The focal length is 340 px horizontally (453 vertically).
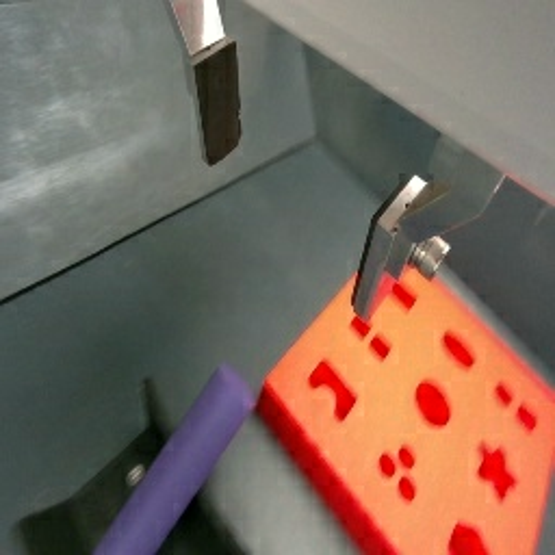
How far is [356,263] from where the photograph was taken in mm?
468

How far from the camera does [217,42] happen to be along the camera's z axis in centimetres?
14.1

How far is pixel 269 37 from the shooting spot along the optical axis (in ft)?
1.735

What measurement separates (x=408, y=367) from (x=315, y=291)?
0.437 feet

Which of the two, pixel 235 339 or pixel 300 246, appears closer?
pixel 235 339

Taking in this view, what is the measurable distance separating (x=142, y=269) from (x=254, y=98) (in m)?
0.263

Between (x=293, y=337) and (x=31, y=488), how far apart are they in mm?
260

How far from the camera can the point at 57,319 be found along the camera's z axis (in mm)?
340

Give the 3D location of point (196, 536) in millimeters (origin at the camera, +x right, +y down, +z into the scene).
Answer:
(-60, 156, 269)

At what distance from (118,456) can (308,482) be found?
0.170 metres

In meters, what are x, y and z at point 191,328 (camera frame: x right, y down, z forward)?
(-0.086, 0.042, 0.368)

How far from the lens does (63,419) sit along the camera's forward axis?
297 millimetres

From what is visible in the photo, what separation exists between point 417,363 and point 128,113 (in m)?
0.388

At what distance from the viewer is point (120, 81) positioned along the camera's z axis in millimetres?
396

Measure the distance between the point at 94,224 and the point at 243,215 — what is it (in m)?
0.186

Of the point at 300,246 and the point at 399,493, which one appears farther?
the point at 300,246

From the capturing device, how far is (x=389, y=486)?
0.277 meters

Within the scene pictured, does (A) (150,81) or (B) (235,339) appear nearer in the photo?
(B) (235,339)

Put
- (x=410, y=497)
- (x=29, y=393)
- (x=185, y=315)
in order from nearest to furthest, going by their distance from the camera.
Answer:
(x=410, y=497)
(x=29, y=393)
(x=185, y=315)

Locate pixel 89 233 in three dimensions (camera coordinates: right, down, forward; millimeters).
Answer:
(-203, -37, 376)

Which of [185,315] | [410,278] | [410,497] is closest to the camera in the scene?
[410,497]

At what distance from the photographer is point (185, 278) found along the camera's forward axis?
0.397 metres

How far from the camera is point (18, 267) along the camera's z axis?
0.338 metres
